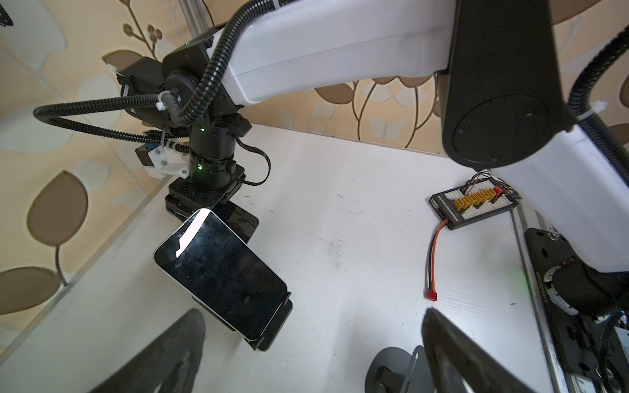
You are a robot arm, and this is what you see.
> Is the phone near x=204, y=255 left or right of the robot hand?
left
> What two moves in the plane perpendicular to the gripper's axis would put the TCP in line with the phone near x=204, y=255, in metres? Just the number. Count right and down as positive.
[-0.119, 0.074]
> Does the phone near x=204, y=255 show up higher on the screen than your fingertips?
yes
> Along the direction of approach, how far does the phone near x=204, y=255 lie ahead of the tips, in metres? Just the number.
0.121
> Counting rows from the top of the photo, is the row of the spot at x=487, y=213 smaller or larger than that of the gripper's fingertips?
smaller
